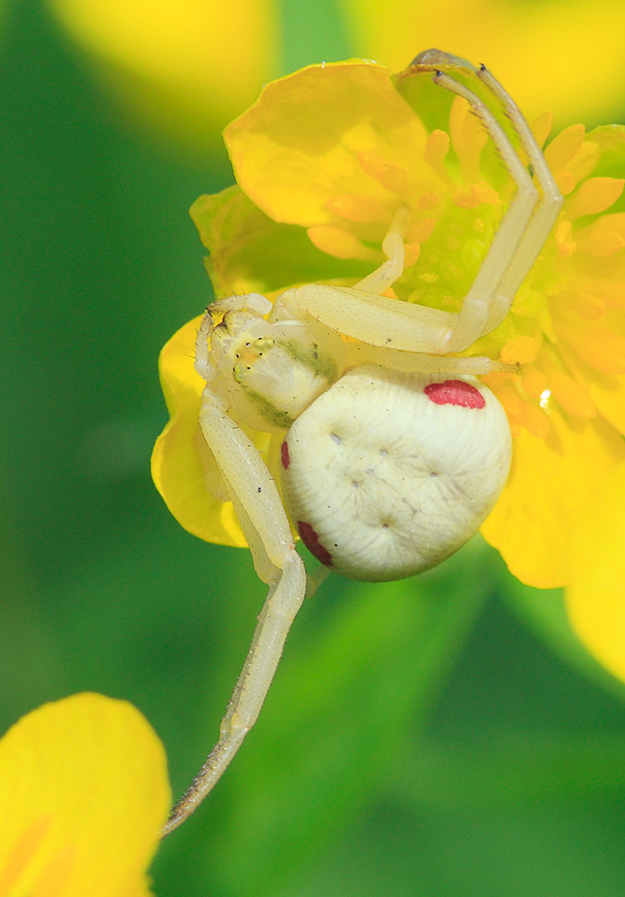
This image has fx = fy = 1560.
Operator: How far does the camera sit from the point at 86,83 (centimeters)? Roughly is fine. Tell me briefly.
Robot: The point at 86,83 sits about 5 centimetres away.
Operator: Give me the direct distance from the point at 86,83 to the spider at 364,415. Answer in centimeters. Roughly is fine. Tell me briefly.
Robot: Somewhere around 2 centimetres.
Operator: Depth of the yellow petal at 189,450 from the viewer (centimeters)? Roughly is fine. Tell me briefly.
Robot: Roughly 5 centimetres from the viewpoint.
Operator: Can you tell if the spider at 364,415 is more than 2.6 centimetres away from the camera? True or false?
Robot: true
